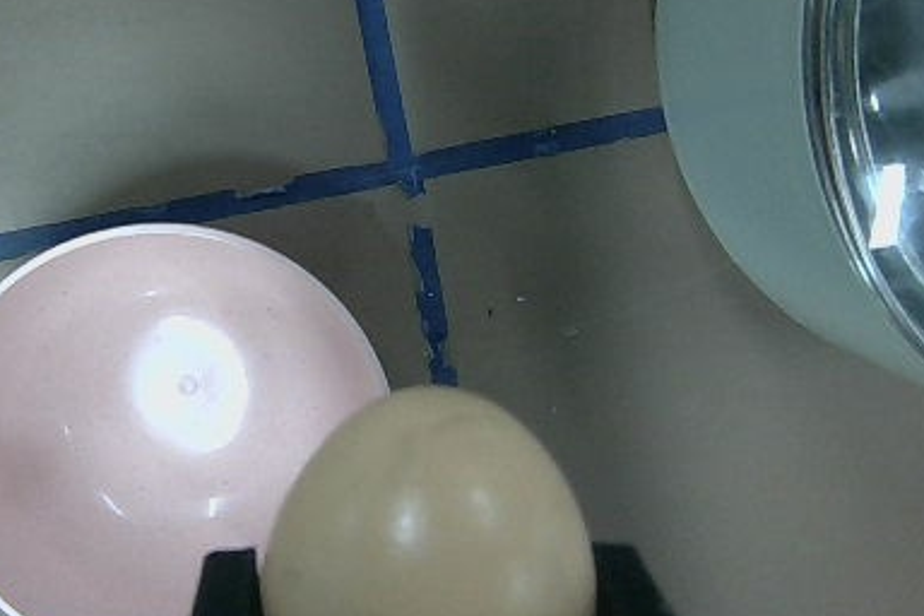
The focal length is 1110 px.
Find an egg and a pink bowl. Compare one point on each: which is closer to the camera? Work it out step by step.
Egg: pixel (429, 585), depth ≈ 13.7 cm
Pink bowl: pixel (135, 395), depth ≈ 40.8 cm
Compare the depths: 13.7 < 40.8
Closer: egg
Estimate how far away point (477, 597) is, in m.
0.14
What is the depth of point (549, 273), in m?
0.41
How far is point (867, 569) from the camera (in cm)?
43.8
